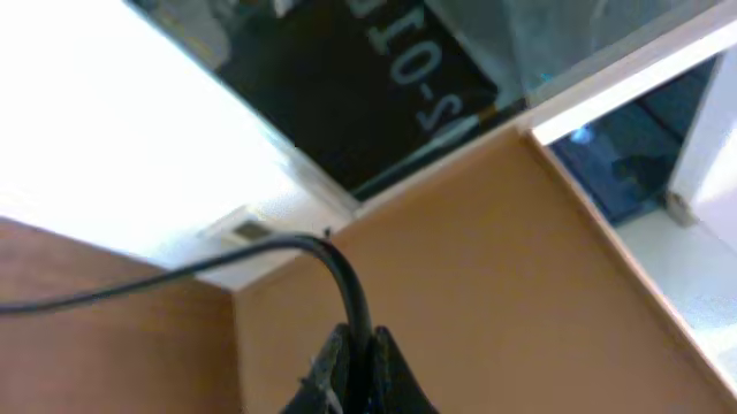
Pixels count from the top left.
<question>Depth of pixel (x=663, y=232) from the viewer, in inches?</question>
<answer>58.6</answer>
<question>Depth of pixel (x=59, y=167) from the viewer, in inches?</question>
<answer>21.0</answer>
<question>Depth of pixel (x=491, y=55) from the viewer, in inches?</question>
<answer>26.3</answer>
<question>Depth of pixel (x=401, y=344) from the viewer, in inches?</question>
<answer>27.9</answer>
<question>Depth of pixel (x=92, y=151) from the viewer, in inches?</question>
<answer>20.8</answer>
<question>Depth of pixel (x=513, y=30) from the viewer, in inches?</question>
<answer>25.2</answer>
